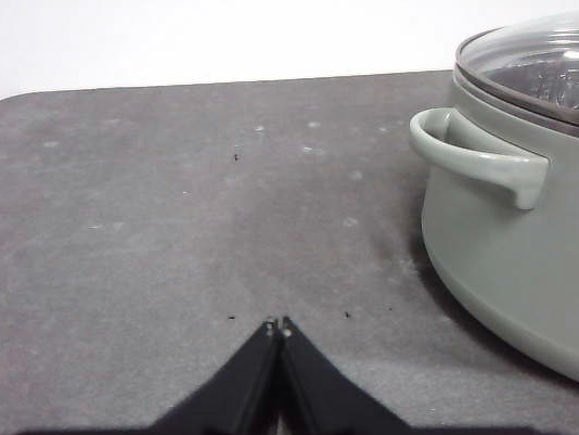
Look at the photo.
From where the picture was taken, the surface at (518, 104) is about 23.2 cm away.
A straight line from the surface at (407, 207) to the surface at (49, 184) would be 34.3 cm long.
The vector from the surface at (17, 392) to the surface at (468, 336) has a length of 26.0 cm.
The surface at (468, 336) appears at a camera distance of 29.6 cm.
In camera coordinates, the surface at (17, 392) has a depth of 26.6 cm.
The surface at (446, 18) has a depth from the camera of 75.5 cm.
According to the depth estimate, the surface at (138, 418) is 25.1 cm from the camera.
